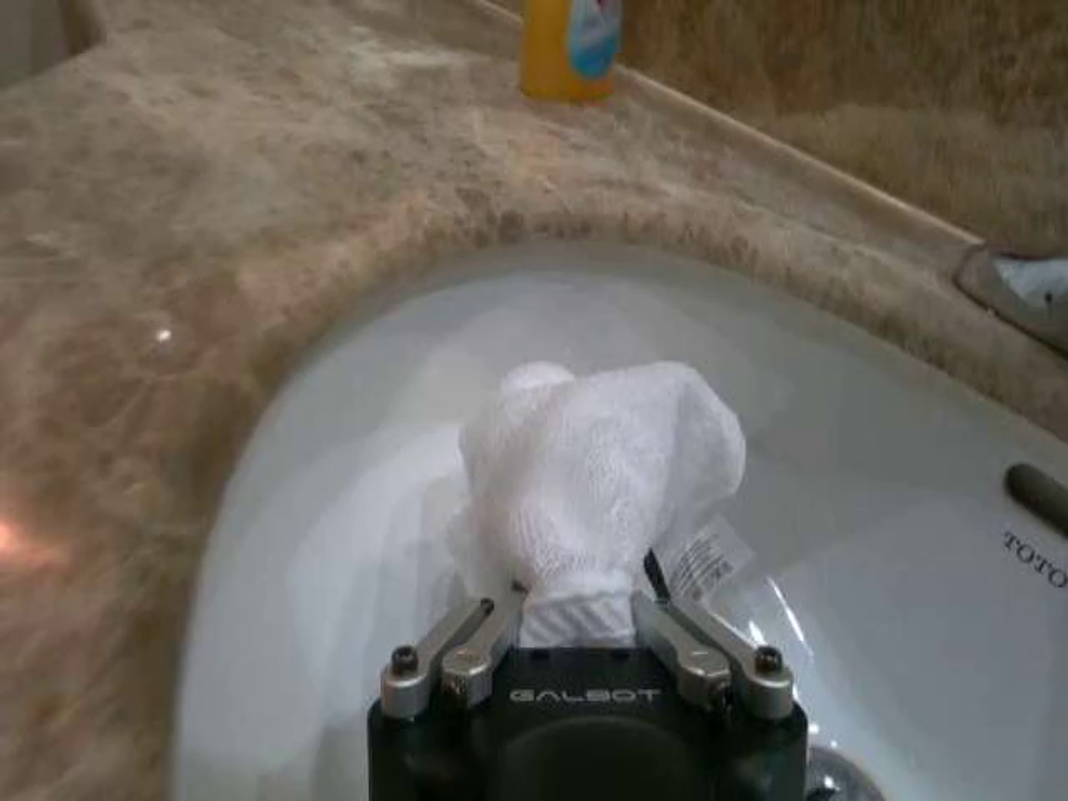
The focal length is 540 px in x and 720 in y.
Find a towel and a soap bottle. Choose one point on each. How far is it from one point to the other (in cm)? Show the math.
Towel: at (591, 466), depth: about 17.0 cm
Soap bottle: at (569, 34), depth: about 39.3 cm
Offset in the image plane: about 22.0 cm
Depth offset = 39.3 - 17.0 = 22.3 cm
Distance = sqrt(offset in the image plane^2 + depth offset^2) = sqrt(22.0^2 + 22.3^2) = 31.3 cm
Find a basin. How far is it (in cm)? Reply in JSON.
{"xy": [876, 529], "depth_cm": 30.2}
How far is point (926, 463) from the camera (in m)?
0.284
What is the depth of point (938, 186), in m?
0.354
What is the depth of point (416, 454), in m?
0.265
